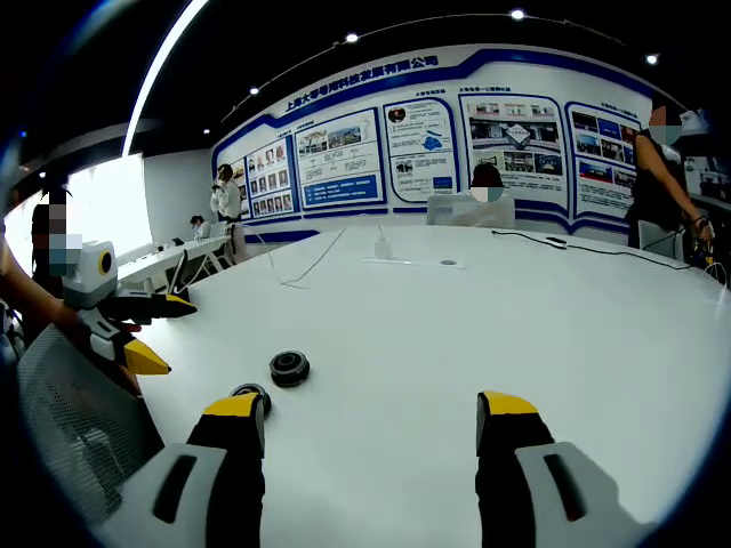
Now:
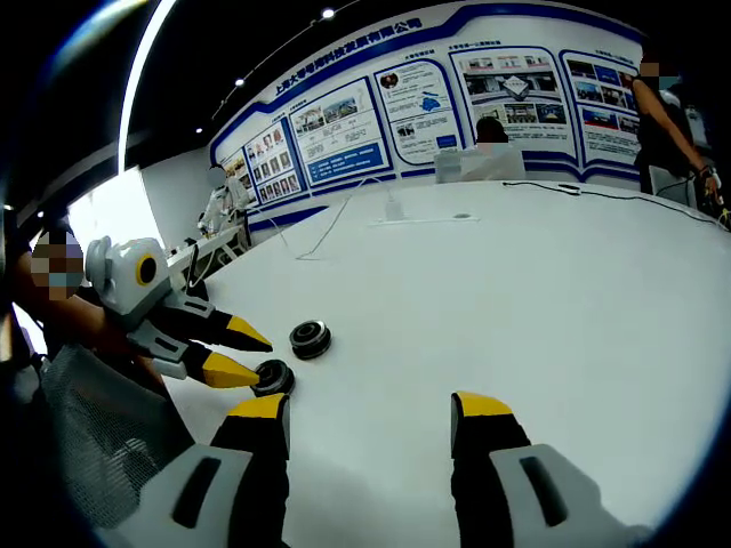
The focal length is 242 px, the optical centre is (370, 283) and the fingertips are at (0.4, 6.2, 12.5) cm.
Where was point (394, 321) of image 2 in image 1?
[373, 361]
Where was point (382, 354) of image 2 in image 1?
[359, 391]
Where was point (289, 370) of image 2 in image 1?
[268, 396]
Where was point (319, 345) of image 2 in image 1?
[298, 376]
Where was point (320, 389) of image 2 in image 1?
[298, 419]
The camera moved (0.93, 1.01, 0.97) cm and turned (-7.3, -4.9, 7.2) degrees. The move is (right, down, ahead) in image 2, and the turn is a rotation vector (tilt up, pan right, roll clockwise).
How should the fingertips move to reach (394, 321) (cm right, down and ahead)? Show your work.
In image 1: (373, 361)
Lens distortion: small
With the camera's turn undone = (373, 361) rotated by (7.3, 4.9, -7.2) degrees = (401, 326)
Shift in x = 401 - 394 = 7 px, too small to triangulate
Depth by eye ≈ 25.5 cm
Right of the camera = (x - centre x) * depth / focal length = (394 - 370) * 25.5 / 242 = 2.5 cm
Down from the camera = (y - centre y) * depth / focal length = (321 - 283) * 25.5 / 242 = 4.0 cm
Offset = (right, down, depth) - fingertips = (2.5, 4.0, 25.5) - (0.4, 6.2, 12.5) = (2.1, -2.2, 13.0) cm
Is that point where the fingertips would close? no
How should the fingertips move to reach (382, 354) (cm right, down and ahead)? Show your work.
In image 1: (359, 391)
Lens distortion: small
With the camera's turn undone = (359, 391) rotated by (7.3, 4.9, -7.2) degrees = (391, 355)
Shift in x = 391 - 382 = 9 px, too small to triangulate
Depth by eye ≈ 21.5 cm
Right of the camera ≈ 1.1 cm
Down from the camera ≈ 6.5 cm
Offset = (right, down, depth) - fingertips = (1.1, 6.5, 21.5) - (0.4, 6.2, 12.5) = (0.7, 0.3, 9.0) cm
Is that point where the fingertips would close? no
